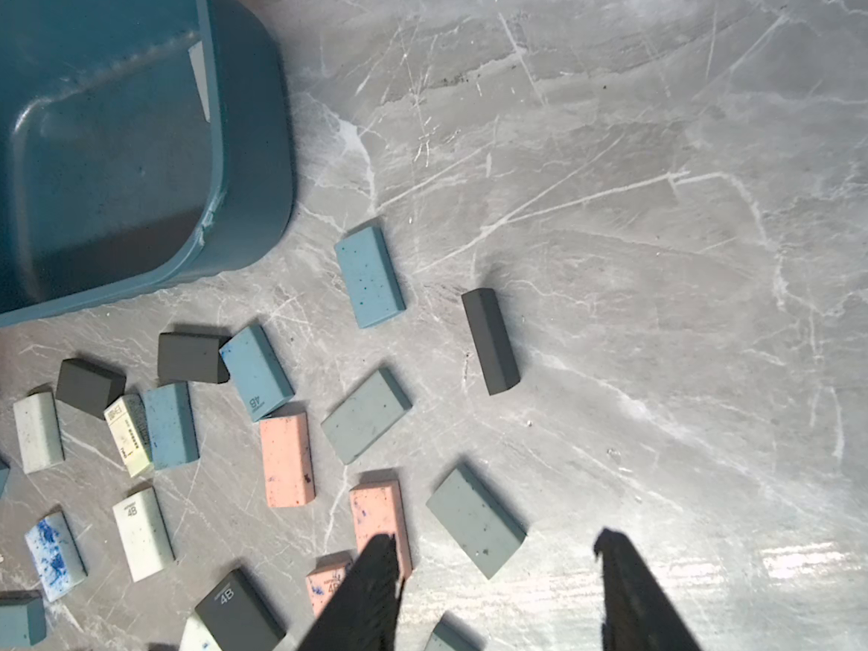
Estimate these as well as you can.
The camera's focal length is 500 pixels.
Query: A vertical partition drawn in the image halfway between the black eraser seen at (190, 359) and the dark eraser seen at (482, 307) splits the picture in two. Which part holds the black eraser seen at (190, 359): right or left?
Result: left
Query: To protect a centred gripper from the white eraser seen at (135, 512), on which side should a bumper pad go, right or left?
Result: left
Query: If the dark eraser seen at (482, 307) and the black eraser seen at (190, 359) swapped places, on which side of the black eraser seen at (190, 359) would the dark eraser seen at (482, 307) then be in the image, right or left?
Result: left
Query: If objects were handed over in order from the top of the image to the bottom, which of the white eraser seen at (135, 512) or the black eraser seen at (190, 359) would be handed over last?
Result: the white eraser
